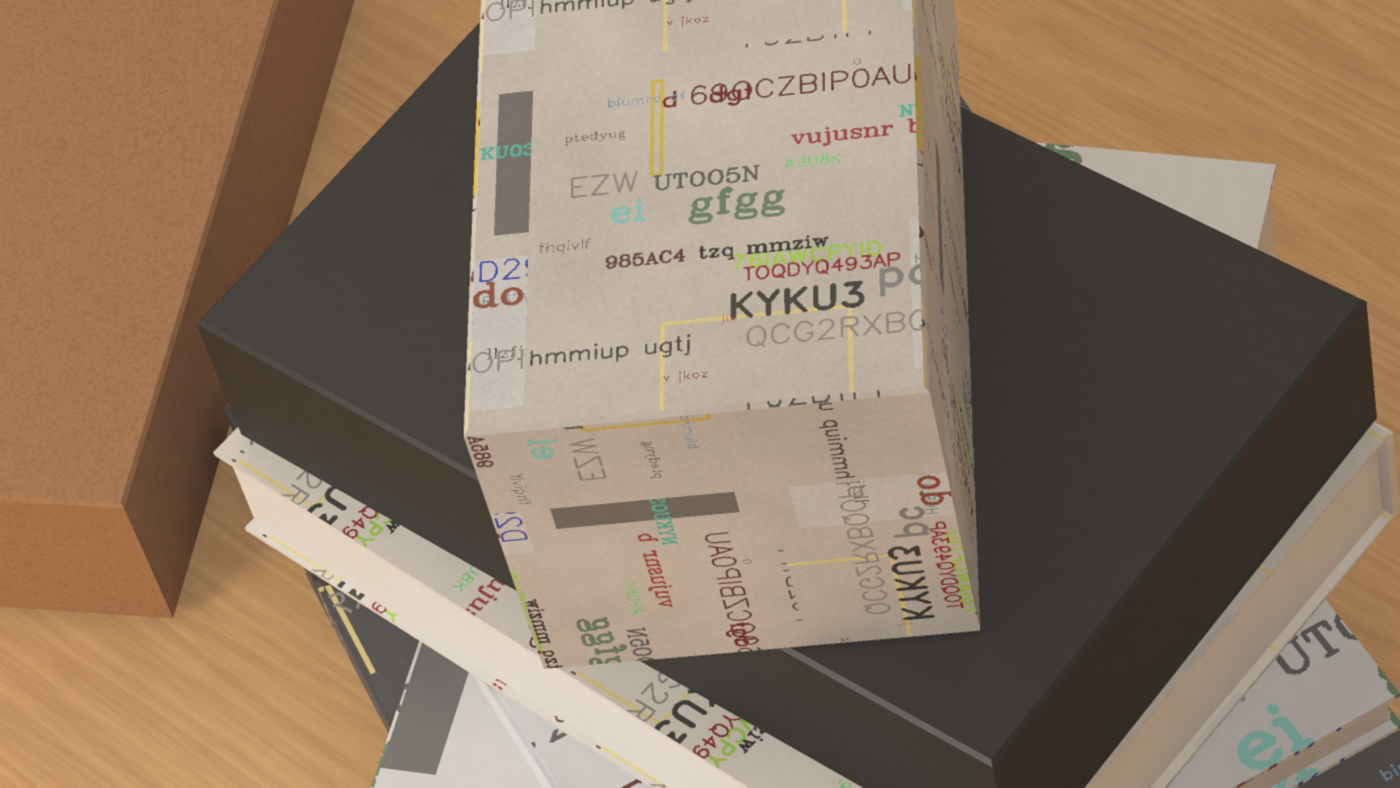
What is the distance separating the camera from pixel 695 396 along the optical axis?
76.0 cm

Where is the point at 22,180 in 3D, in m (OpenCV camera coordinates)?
(-0.140, -0.044, 1.008)

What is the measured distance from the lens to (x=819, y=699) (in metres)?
0.818

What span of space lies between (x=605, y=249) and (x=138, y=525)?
0.212 m

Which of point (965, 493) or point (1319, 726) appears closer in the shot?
point (965, 493)

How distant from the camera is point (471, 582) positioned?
0.874 m

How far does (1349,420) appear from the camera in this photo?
85.2cm

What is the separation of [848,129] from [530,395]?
0.228 feet

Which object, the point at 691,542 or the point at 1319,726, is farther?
the point at 1319,726

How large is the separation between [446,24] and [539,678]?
0.238 metres

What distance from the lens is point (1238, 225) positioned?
0.940 meters

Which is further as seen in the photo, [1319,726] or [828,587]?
[1319,726]

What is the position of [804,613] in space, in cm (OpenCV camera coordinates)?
(1.7, 3.6, 80.2)

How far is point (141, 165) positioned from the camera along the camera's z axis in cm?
100.5

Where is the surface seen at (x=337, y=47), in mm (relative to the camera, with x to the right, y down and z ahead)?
(-79, -76, 1067)

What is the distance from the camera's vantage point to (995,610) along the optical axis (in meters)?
0.809

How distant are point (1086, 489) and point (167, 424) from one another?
0.231 meters

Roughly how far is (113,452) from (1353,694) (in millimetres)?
255

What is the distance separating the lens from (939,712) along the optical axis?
2.621 feet

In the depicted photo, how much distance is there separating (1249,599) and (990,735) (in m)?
0.073

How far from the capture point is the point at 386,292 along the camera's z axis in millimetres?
871
